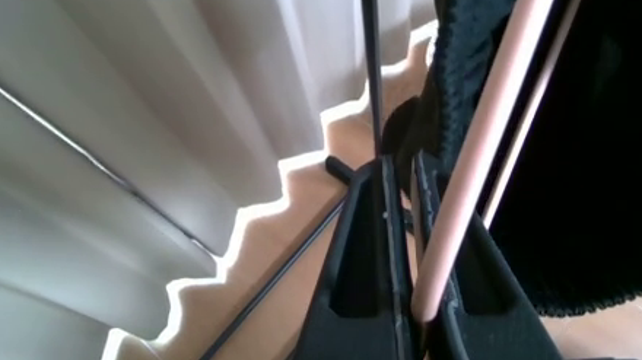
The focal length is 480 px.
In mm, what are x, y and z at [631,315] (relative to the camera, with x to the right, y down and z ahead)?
(742, 325, 1057)

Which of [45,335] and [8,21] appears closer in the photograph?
[8,21]

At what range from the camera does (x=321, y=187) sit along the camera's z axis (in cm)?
141.7

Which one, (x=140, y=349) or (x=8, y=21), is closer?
(x=8, y=21)

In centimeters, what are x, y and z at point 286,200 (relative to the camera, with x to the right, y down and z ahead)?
(-9.7, 6.2, 142.0)

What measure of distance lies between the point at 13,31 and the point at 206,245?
741 millimetres

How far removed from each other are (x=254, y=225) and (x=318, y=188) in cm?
21.4

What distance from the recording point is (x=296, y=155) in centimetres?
133.2

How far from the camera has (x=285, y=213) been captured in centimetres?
140.5

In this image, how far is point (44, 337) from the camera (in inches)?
36.92

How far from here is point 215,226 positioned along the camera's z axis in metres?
1.24

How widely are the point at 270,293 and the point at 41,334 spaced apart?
0.55 m

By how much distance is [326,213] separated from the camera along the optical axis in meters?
1.38

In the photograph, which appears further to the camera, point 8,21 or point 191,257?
point 191,257

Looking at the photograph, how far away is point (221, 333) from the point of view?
4.196 ft

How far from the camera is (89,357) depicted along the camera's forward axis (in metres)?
1.10

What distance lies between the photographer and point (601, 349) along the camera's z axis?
104.1cm

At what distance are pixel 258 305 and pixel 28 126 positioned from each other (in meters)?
0.79

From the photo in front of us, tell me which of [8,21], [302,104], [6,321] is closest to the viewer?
[8,21]

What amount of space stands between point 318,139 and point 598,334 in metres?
0.87

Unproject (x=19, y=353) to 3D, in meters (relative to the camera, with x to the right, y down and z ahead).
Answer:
(-0.546, 0.318, 0.908)

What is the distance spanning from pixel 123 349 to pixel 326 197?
0.66 meters

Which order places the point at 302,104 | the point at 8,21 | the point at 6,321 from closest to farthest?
1. the point at 8,21
2. the point at 6,321
3. the point at 302,104
